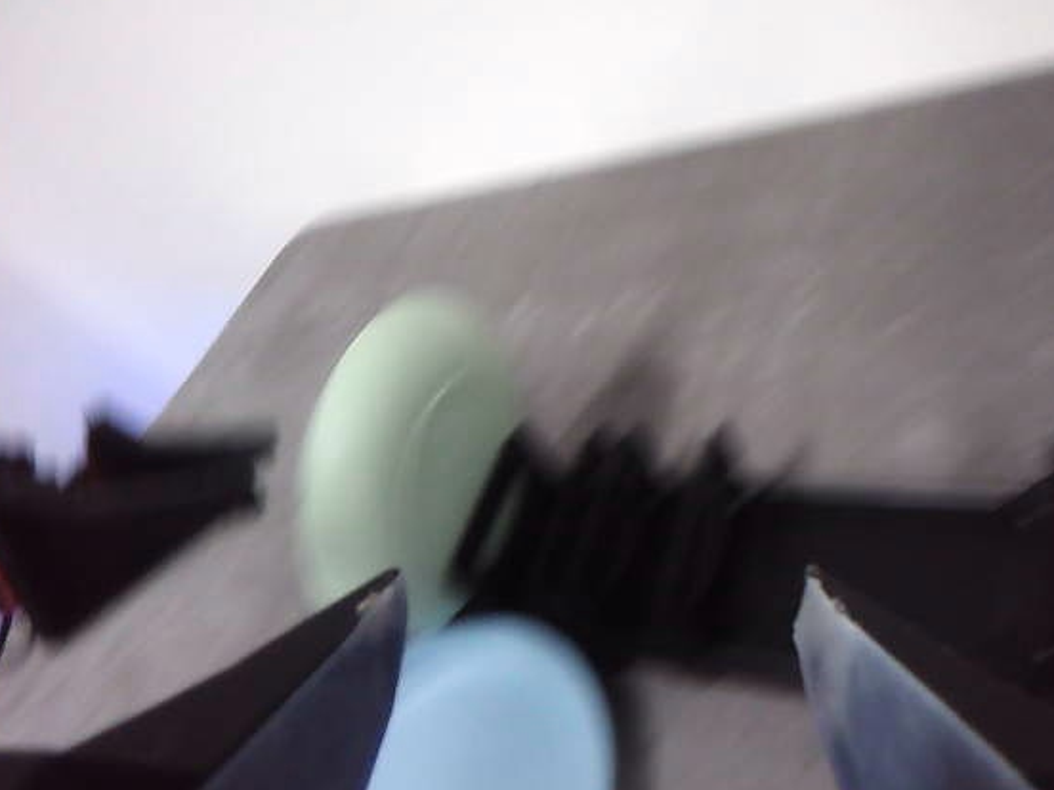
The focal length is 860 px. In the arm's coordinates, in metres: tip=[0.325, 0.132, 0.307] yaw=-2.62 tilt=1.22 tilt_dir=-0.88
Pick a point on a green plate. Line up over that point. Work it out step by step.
Green plate: at (401, 449)
Going straight down, the gripper lands: below the image
Gap right in the image ≈ -0.164 m
Gap up in the image ≈ 0.216 m
Image right, in the arm's axes = (cos(yaw), sin(yaw)) = (cos(-2.62), sin(-2.62)) = (-0.867, -0.498)
Image up, in the arm's axes = (-sin(yaw), cos(yaw)) = (0.498, -0.867)
Move = gap right · image right + gap up · image up = -0.164 · (-0.867, -0.498) + 0.216 · (0.498, -0.867) = (0.250, -0.106) m
Target = tip + move = (0.325, 0.132) + (0.250, -0.106) = (0.575, 0.026) m
Length of the move = √(0.250² + (-0.106)²) = 0.272 m
Lined up before moving (within 0.02 m)? 0.272 ≥ 0.02, so no
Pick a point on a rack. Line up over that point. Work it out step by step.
Rack: at (743, 540)
Going straight down, the gripper lands: below the image
Gap right in the image ≈ -0.034 m
Gap up in the image ≈ 0.220 m
Image right, in the arm's axes = (cos(yaw), sin(yaw)) = (cos(-2.62), sin(-2.62)) = (-0.867, -0.498)
Image up, in the arm's axes = (-sin(yaw), cos(yaw)) = (0.498, -0.867)
Move = gap right · image right + gap up · image up = -0.034 · (-0.867, -0.498) + 0.220 · (0.498, -0.867) = (0.139, -0.174) m
Target = tip + move = (0.325, 0.132) + (0.139, -0.174) = (0.464, -0.042) m
Length of the move = √(0.139² + (-0.174)²) = 0.223 m
Lined up before moving (within 0.02 m)? 0.223 ≥ 0.02, so no
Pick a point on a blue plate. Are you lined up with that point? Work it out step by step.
Blue plate: at (485, 752)
Going straight down, the gripper lands: below the image
Gap right in the image ≈ -0.199 m
Gap up in the image ≈ 0.142 m
Image right, in the arm's axes = (cos(yaw), sin(yaw)) = (cos(-2.62), sin(-2.62)) = (-0.867, -0.498)
Image up, in the arm's axes = (-sin(yaw), cos(yaw)) = (0.498, -0.867)
Move = gap right · image right + gap up · image up = -0.199 · (-0.867, -0.498) + 0.142 · (0.498, -0.867) = (0.243, -0.024) m
Target = tip + move = (0.325, 0.132) + (0.243, -0.024) = (0.568, 0.108) m
Length of the move = √(0.243² + (-0.024)²) = 0.244 m
Lined up (within 0.02 m)? 0.244 ≥ 0.02, so no
